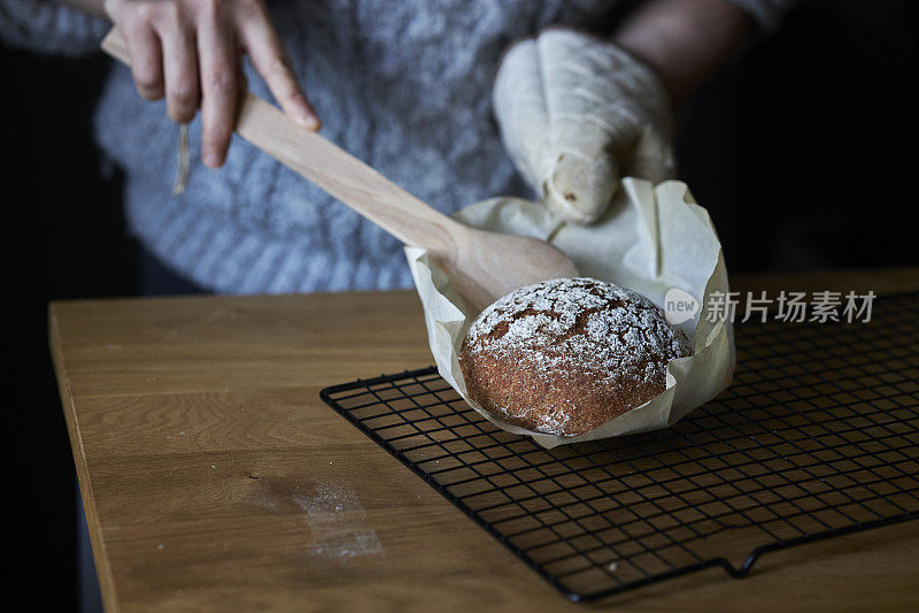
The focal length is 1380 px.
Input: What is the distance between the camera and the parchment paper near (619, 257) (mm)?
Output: About 1013 millimeters
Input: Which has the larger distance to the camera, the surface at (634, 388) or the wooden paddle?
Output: The wooden paddle
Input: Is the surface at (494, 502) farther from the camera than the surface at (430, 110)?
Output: No
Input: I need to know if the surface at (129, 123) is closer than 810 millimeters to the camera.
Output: No
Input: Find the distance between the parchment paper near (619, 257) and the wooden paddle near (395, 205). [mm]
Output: About 172 millimeters
